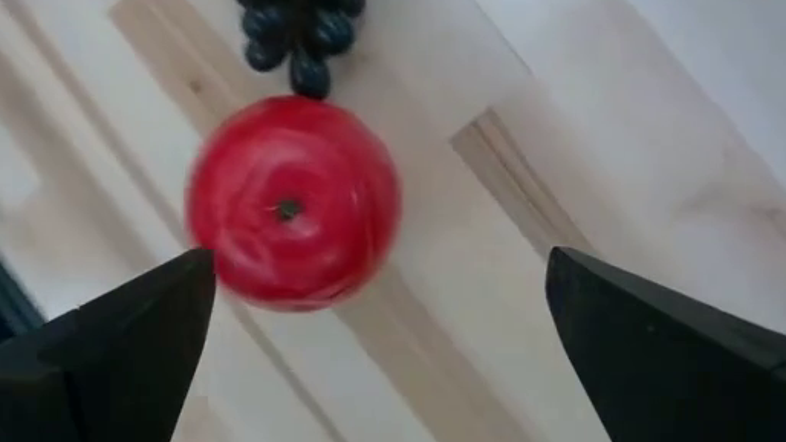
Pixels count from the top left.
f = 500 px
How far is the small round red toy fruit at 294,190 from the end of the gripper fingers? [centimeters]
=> 4.5 centimeters
